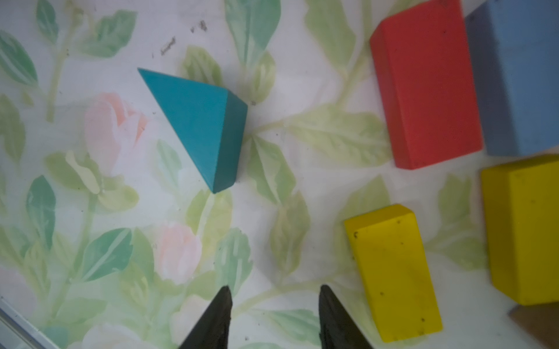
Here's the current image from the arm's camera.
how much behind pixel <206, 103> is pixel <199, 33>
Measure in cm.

2.3

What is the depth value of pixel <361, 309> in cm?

11.9

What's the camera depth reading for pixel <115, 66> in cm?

11.2

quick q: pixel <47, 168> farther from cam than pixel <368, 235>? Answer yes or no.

Yes.

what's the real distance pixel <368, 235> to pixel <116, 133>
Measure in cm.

15.3

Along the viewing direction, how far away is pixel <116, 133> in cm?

11.9

